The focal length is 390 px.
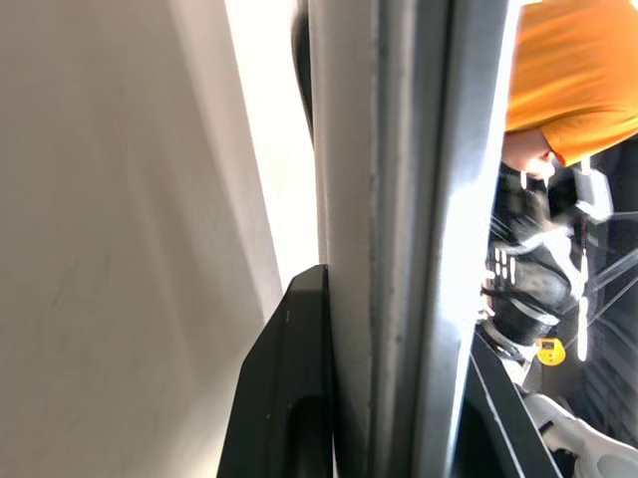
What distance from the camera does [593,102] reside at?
84.8 centimetres

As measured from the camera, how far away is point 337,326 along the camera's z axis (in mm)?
65

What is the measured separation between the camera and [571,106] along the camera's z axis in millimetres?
857

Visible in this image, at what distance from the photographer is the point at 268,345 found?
0.066 m

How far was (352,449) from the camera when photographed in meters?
0.062

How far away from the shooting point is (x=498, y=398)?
0.206 feet

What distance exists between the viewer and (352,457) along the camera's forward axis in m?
0.063

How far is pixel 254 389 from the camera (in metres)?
0.061

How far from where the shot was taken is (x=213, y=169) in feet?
0.540
